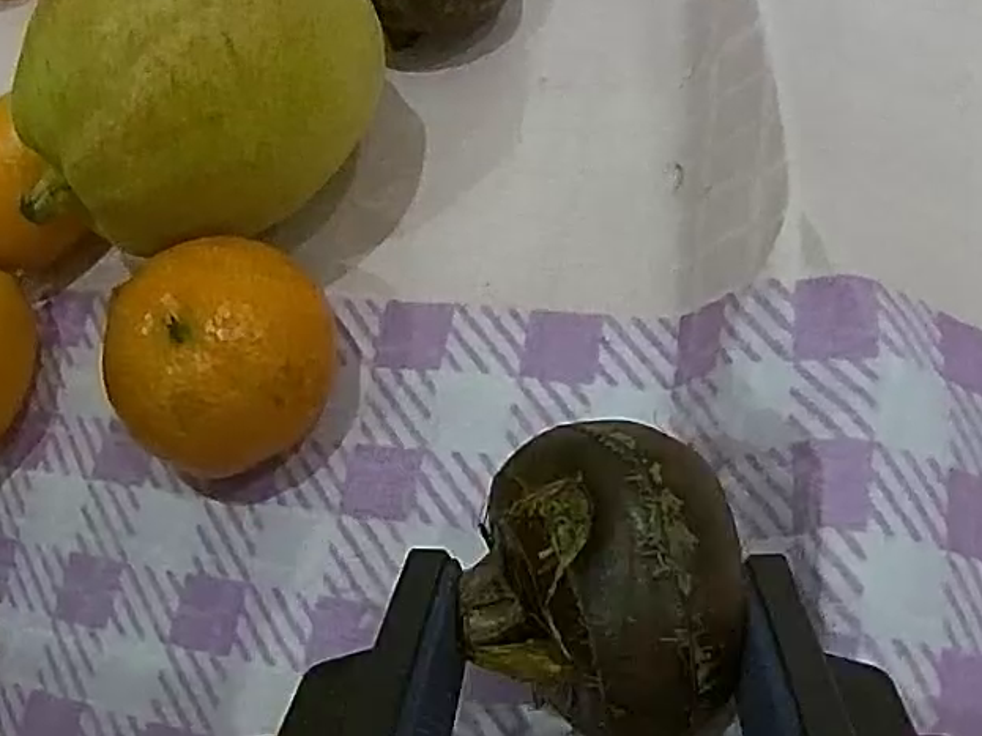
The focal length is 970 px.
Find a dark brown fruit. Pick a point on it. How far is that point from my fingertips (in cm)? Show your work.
Where the fingertips would meet: pixel (601, 604), depth ≈ 12.9 cm
Dark brown fruit: pixel (612, 590), depth ≈ 9.9 cm
Ahead = object depth - fingertip depth = 9.9 - 12.9 = -3.0 cm
Right of the fingertips ≈ 0.1 cm
Down from the fingertips ≈ -1.0 cm
Distance = √(ahead² + right² + down²) = √((-3.0)² + 0.1² + (-1.0)²) = 3.2 cm
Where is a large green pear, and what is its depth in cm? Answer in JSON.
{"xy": [200, 49], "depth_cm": 12.5}
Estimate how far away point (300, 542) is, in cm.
14.8
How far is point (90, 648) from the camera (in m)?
0.143
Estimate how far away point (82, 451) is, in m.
0.159
